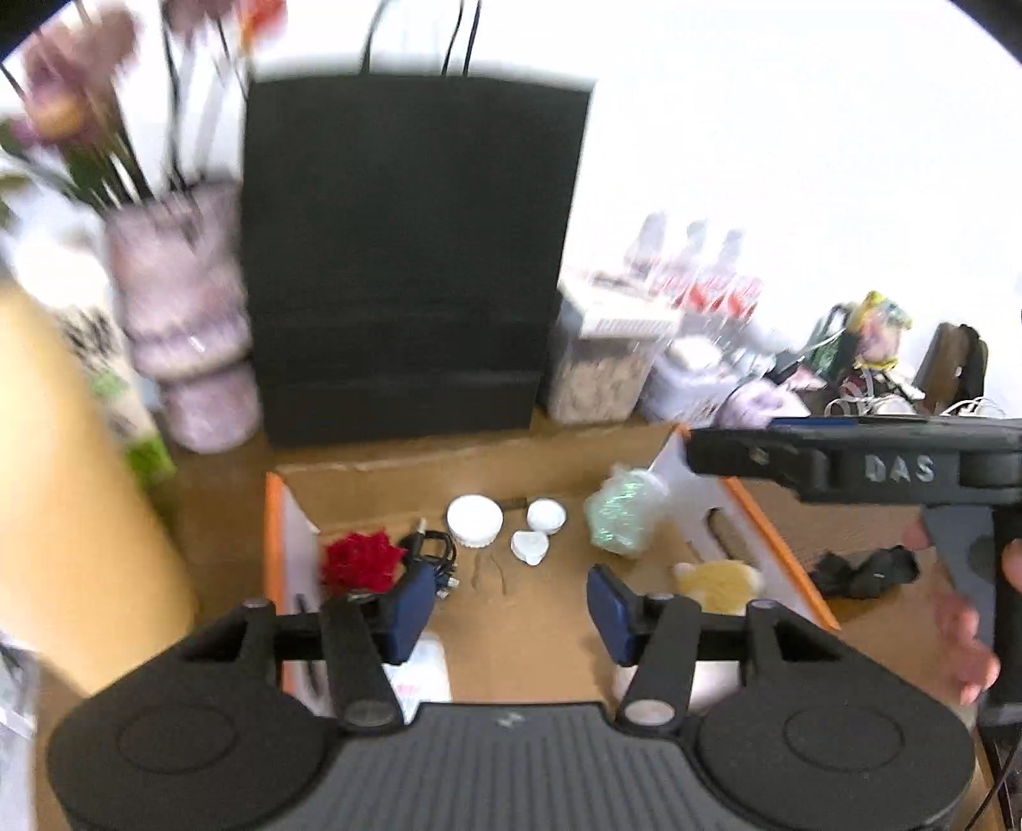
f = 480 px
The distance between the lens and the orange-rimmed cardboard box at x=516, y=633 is 12 inches.
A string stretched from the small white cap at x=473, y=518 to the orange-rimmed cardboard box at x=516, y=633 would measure 4 inches.
